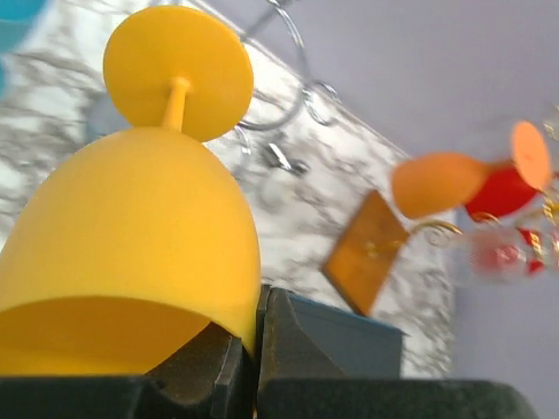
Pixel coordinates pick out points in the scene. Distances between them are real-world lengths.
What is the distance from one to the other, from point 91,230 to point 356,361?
0.629m

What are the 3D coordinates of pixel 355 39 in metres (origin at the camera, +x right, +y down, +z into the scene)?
(0.120, -0.267, 0.727)

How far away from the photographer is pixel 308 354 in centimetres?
8.7

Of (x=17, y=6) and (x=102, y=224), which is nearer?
(x=102, y=224)

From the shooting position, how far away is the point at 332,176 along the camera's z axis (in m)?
0.796

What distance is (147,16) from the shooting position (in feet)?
0.692

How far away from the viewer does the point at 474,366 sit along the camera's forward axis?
2.964ft

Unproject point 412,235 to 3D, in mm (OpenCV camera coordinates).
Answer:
(250, 50, 844)

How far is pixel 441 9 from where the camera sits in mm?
656

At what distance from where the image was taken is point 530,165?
19.23 inches

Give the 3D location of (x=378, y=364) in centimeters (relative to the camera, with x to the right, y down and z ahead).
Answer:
(15.7, 24.6, 69.7)

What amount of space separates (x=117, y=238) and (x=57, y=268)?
1.4 cm

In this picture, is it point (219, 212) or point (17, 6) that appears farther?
point (17, 6)

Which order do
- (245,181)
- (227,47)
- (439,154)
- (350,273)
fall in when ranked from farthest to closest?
(350,273) > (245,181) > (439,154) > (227,47)

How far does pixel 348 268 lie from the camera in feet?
2.428

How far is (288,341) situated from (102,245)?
4.6cm

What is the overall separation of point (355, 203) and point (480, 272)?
334 millimetres

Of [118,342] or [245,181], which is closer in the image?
[118,342]

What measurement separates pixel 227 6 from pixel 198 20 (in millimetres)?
540

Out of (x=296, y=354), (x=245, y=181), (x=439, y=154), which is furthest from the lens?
(x=245, y=181)

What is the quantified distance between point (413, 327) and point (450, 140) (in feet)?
1.256

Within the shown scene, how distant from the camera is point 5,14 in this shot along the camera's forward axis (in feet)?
1.259

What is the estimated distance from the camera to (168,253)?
0.102 metres
